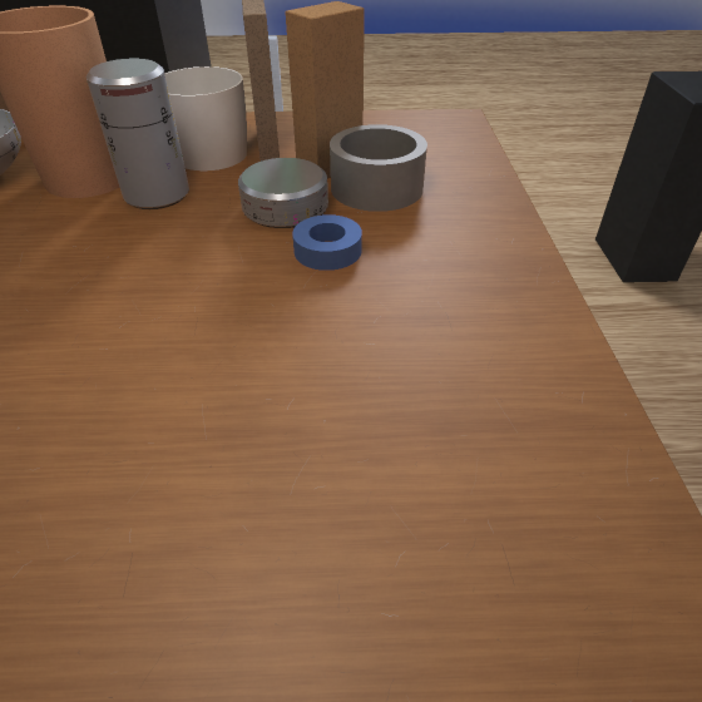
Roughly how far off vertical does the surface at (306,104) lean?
0°

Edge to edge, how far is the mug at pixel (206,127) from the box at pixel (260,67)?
0.8 centimeters

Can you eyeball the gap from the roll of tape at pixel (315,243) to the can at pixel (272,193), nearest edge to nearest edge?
1.7 centimeters

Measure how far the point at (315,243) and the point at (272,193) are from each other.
7.3 centimeters

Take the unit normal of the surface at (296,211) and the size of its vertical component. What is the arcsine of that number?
0°

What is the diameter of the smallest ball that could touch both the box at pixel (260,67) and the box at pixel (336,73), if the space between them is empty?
3.4 centimeters

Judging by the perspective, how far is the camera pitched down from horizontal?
43°

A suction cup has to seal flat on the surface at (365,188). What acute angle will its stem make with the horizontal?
0°

